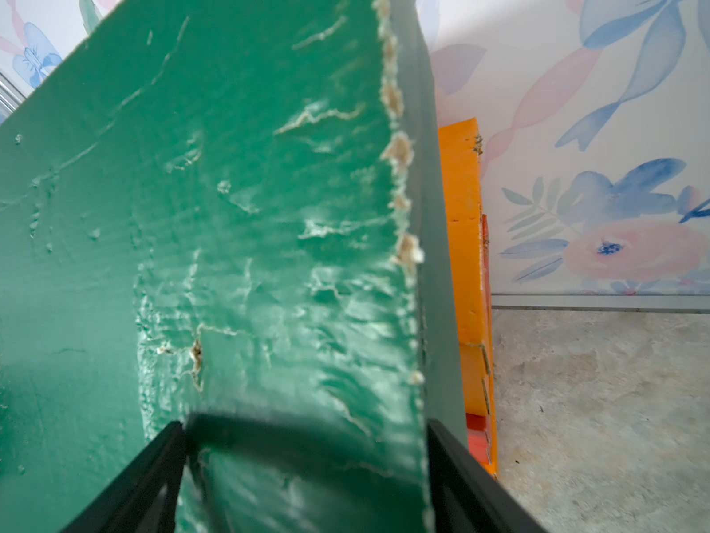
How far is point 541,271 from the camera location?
0.56 metres

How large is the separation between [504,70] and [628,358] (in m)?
0.41

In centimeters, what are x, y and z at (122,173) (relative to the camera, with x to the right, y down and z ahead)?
(-8.3, -3.1, 9.4)

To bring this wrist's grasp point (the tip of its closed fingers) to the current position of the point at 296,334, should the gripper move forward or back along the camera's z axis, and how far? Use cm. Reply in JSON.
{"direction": "back", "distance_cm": 2.4}

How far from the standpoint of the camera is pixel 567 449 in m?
0.44

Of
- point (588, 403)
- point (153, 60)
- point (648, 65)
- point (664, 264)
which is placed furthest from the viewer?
point (664, 264)

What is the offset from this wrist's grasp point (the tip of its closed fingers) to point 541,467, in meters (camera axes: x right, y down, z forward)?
(0.254, 0.195, 0.342)

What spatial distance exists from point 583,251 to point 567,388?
0.628 ft

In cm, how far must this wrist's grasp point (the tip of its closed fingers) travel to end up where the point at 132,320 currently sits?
7.6

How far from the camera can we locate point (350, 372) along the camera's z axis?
0.07 metres

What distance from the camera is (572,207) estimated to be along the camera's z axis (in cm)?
46.3

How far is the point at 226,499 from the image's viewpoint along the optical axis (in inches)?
3.23

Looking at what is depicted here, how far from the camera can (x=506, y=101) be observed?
15.04 inches

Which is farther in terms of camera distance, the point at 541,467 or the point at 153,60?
the point at 541,467

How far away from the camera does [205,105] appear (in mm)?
75

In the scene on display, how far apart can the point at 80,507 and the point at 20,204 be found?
0.487ft

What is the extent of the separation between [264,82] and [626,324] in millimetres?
624

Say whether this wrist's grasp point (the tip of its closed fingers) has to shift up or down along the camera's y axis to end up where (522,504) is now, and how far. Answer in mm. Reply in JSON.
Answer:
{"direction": "down", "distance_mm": 231}

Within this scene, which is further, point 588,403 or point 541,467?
point 588,403

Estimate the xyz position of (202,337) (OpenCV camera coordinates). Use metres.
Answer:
(-0.047, 0.020, 0.085)

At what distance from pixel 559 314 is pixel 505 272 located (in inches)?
3.87

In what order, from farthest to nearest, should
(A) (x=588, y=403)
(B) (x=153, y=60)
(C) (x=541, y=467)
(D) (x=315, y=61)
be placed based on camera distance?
(A) (x=588, y=403) > (C) (x=541, y=467) > (B) (x=153, y=60) > (D) (x=315, y=61)

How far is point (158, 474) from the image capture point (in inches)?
2.72

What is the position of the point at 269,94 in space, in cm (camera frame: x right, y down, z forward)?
(-2.0, -3.6, 6.6)

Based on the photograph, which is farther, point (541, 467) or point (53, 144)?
point (541, 467)

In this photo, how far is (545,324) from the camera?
548 millimetres

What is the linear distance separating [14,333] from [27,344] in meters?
0.02
